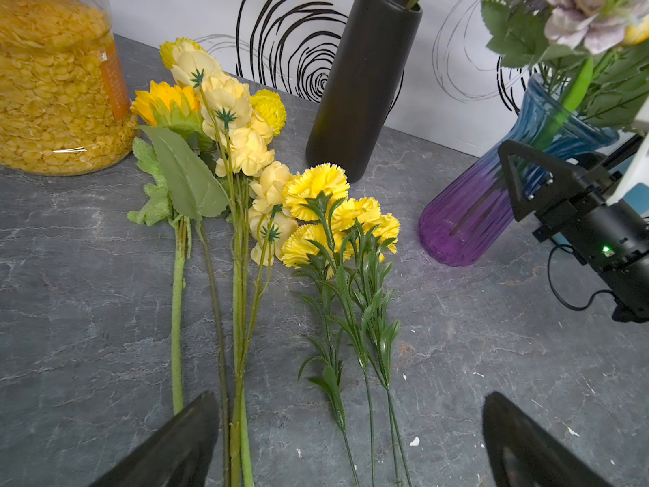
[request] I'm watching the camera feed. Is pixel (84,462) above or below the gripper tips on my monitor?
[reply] In the picture, pixel (84,462) is below the gripper tips.
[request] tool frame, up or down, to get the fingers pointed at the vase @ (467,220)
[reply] Go down.
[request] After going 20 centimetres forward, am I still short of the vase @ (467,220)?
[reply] yep
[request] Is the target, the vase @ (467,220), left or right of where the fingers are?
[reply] For the vase @ (467,220), it's right.
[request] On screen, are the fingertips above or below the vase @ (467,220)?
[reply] The fingertips appear below the vase @ (467,220) in the frame.
